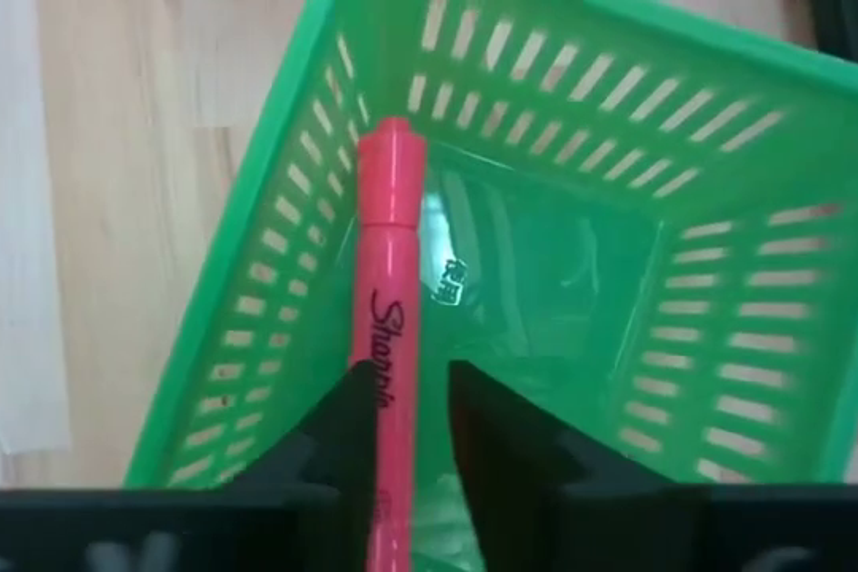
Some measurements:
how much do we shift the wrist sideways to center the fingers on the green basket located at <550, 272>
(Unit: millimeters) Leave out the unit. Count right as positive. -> 42
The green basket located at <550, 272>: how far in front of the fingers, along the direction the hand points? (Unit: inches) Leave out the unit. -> 1.6
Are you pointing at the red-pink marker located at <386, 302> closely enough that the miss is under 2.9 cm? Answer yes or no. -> yes
